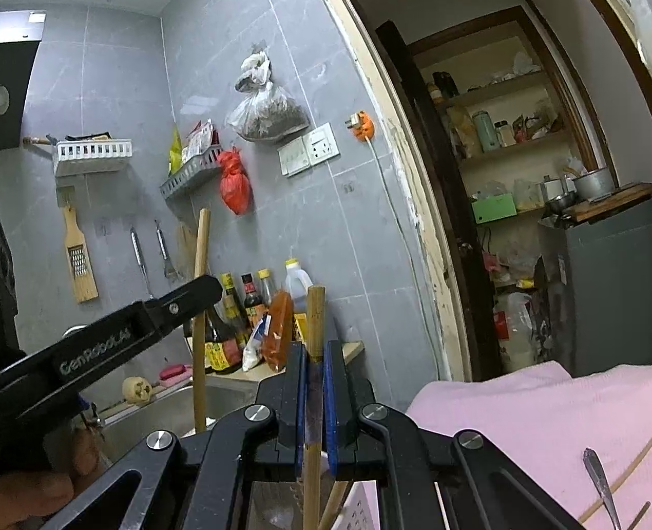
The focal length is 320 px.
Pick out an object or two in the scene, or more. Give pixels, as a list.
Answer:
- metal spoon (610, 505)

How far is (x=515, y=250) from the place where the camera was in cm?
161.9

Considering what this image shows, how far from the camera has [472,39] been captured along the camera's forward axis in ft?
4.706

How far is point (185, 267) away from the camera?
100.4 centimetres

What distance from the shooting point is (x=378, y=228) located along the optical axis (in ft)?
2.343

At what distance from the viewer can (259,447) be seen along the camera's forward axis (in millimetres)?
69

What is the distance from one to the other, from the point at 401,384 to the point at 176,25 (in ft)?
5.212

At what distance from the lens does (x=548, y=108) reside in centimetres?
136.1

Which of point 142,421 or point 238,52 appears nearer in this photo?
point 142,421

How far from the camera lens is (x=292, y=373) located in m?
0.096

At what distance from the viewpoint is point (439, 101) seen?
1621 mm

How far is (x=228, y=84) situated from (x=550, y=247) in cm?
128.6

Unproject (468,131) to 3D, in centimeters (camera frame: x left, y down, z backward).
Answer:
(-85.7, -79.4, -163.2)

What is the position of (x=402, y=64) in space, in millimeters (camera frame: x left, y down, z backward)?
(-405, -1021, -1350)

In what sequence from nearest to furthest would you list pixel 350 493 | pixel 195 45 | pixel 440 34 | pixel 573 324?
pixel 350 493
pixel 573 324
pixel 195 45
pixel 440 34

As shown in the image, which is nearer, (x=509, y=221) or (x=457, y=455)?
(x=457, y=455)

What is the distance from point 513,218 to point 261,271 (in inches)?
59.03

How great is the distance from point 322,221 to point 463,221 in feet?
3.071
